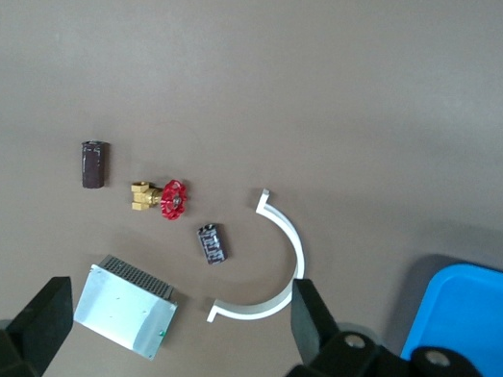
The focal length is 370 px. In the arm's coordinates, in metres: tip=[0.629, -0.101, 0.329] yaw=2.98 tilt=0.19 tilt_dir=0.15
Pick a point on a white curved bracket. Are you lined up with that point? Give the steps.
White curved bracket: at (263, 310)
Going straight down, the gripper lands at: (242, 168)
Gap right in the image: about 0.028 m
Gap up in the image: about -0.189 m
Image right, in the arm's axes = (cos(yaw), sin(yaw)) = (cos(2.98), sin(2.98)) = (-0.987, 0.161)
Image up, in the arm's axes = (-sin(yaw), cos(yaw)) = (-0.161, -0.987)
Move = gap right * image right + gap up * image up = 0.028 * (-0.987, 0.161) + (-0.189) * (-0.161, -0.987) = (0.003, 0.191) m
Goal = tip + move = (0.629, -0.101) + (0.003, 0.191) = (0.632, 0.090) m
Length of the move = sqrt(0.003^2 + 0.191^2) = 0.191 m
Lined up (within 0.02 m)? 0.191 >= 0.02, so no
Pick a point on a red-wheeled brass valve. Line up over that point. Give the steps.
Red-wheeled brass valve: at (170, 197)
Going straight down, the gripper lands at: (242, 168)
Gap right in the image: about -0.087 m
Gap up in the image: about -0.030 m
Image right, in the arm's axes = (cos(yaw), sin(yaw)) = (cos(2.98), sin(2.98)) = (-0.987, 0.161)
Image up, in the arm's axes = (-sin(yaw), cos(yaw)) = (-0.161, -0.987)
Move = gap right * image right + gap up * image up = -0.087 * (-0.987, 0.161) + (-0.030) * (-0.161, -0.987) = (0.091, 0.016) m
Goal = tip + move = (0.629, -0.101) + (0.091, 0.016) = (0.720, -0.085) m
Length of the move = sqrt(0.091^2 + 0.016^2) = 0.092 m
Already lined up (within 0.02 m)? 0.092 >= 0.02, so no
